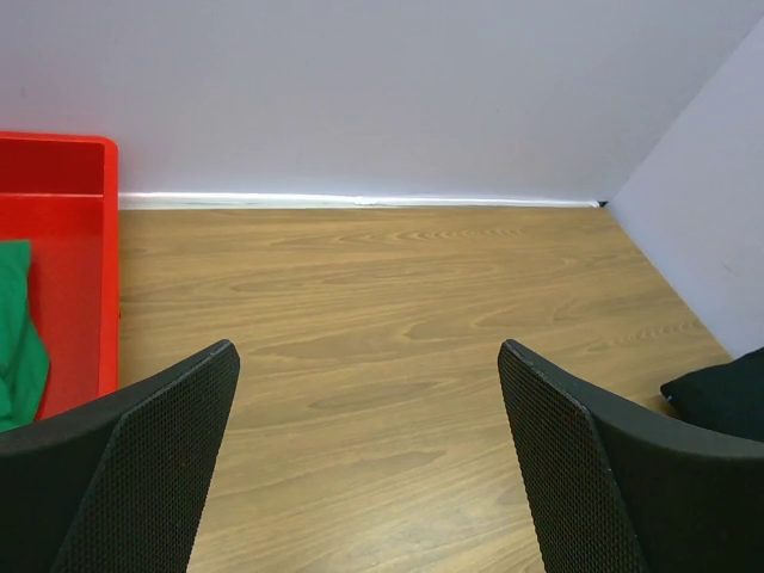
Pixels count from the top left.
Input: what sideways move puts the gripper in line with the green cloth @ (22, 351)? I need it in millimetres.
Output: 331 to the left
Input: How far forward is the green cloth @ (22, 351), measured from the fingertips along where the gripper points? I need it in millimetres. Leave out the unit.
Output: 152
